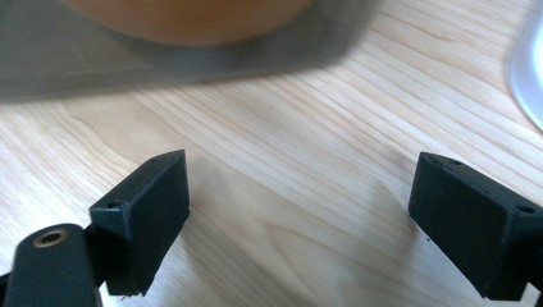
farther target (the spot at (181, 181), the spot at (360, 119)) - the spot at (360, 119)
the spot at (194, 177) depth (from camera) - 0.108 m
measured depth of the spot at (245, 270) - 0.093 m
